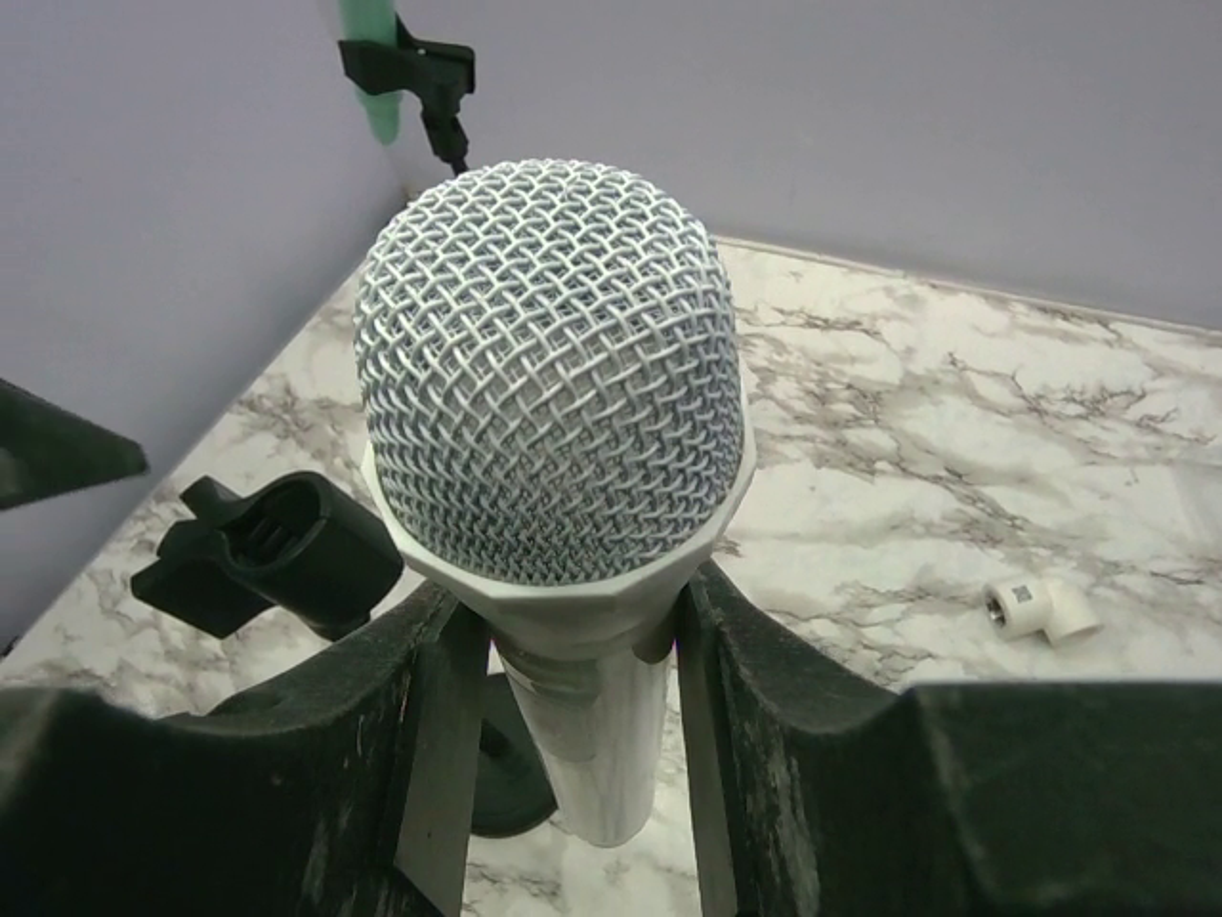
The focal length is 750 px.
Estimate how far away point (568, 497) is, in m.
0.080
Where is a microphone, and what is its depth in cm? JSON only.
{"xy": [558, 467], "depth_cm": 7.8}
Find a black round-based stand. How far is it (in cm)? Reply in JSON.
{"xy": [516, 801], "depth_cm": 49.1}
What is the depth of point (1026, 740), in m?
0.033
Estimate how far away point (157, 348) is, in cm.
73.9
